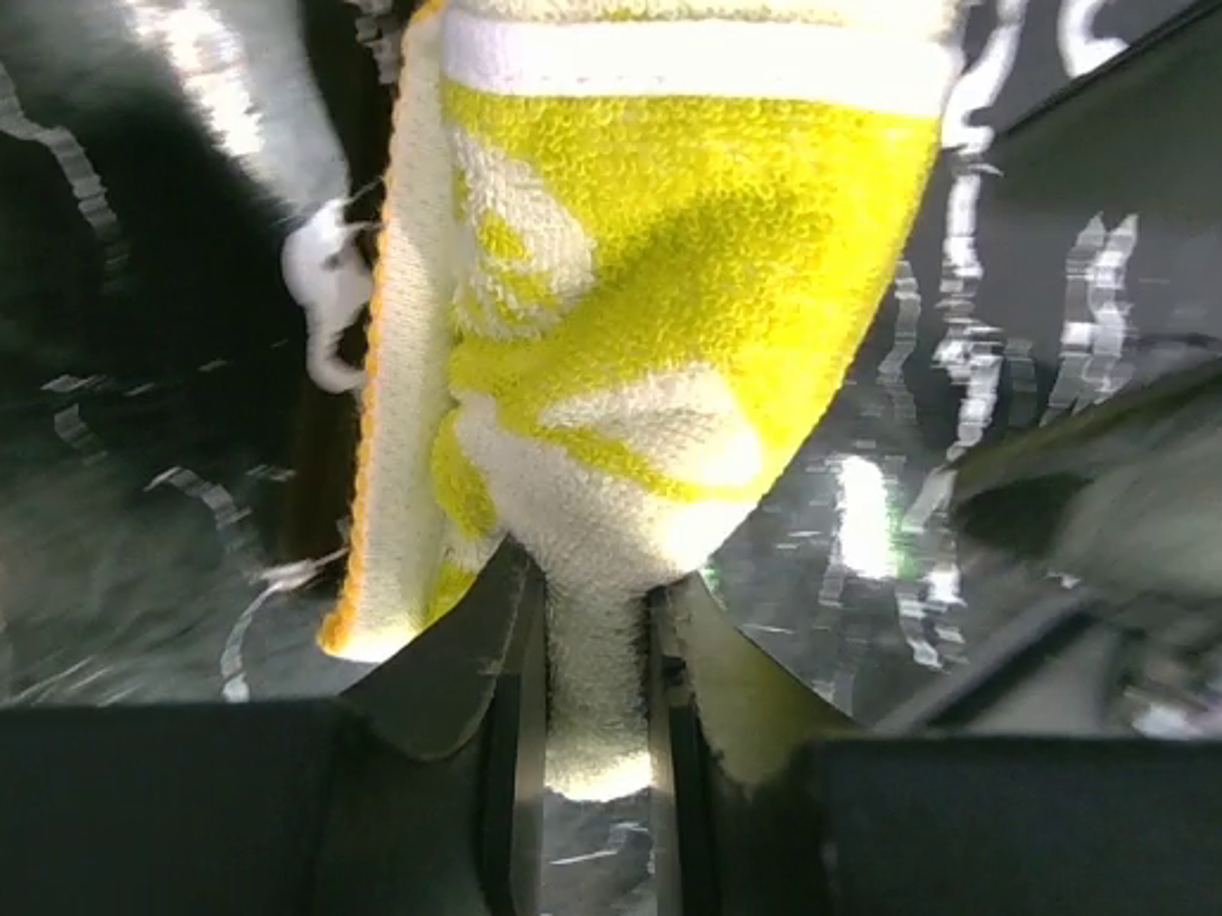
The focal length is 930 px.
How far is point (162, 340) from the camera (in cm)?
12.3
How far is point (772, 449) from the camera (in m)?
0.109
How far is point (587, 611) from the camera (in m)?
0.118
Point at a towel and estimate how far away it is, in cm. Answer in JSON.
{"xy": [682, 65], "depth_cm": 9.2}
